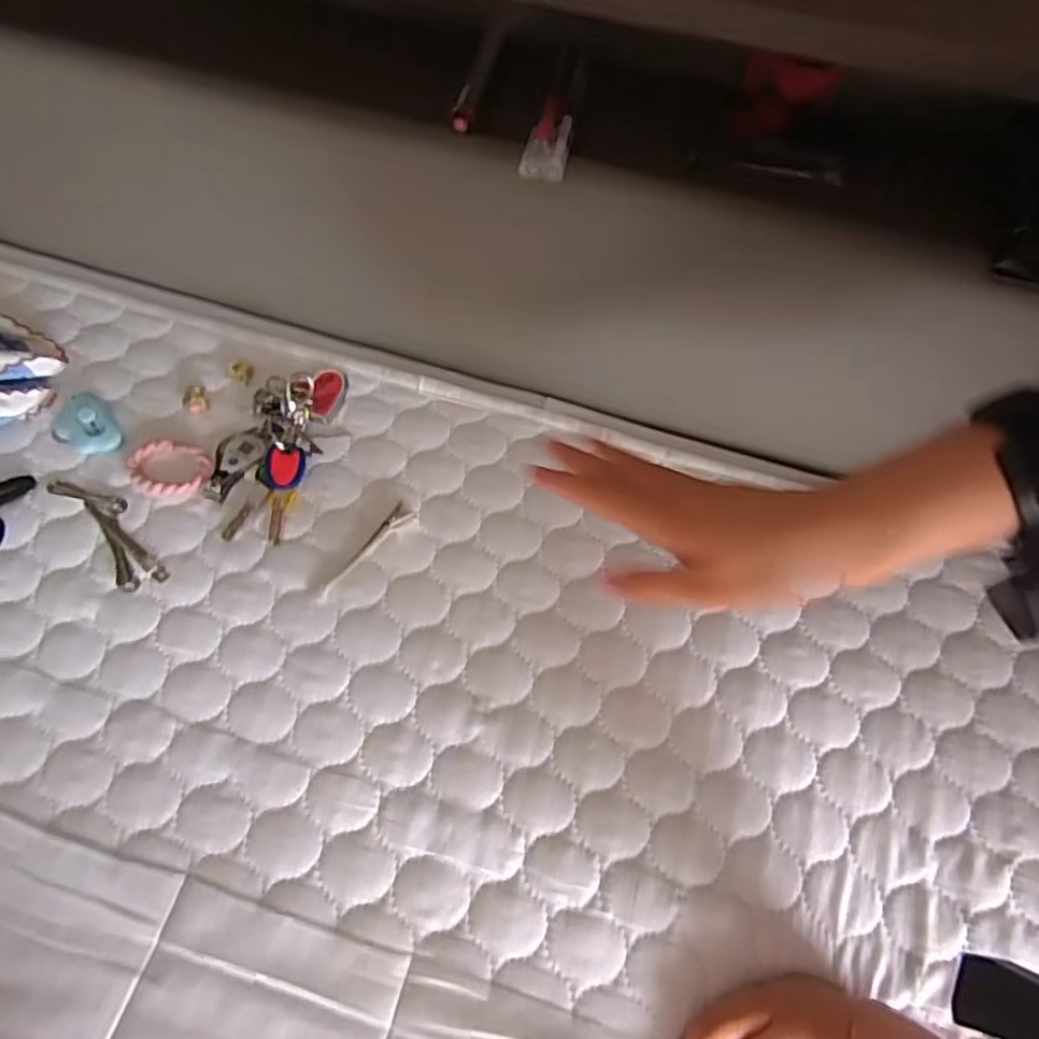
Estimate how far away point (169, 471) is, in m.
0.482
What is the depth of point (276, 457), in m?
0.486
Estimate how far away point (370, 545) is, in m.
0.467
